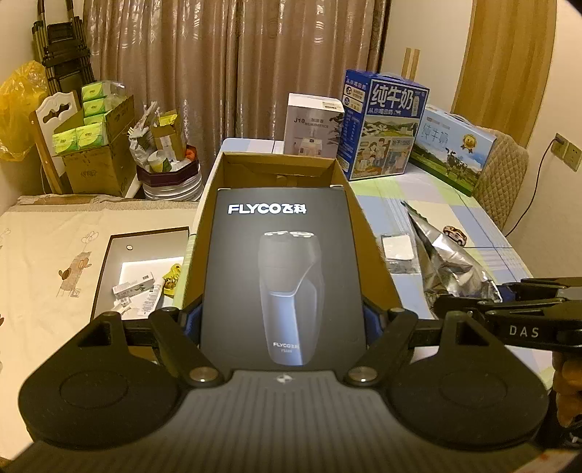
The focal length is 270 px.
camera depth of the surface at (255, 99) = 59.7 in
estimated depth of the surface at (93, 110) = 39.8 in
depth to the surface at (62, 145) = 30.9 in
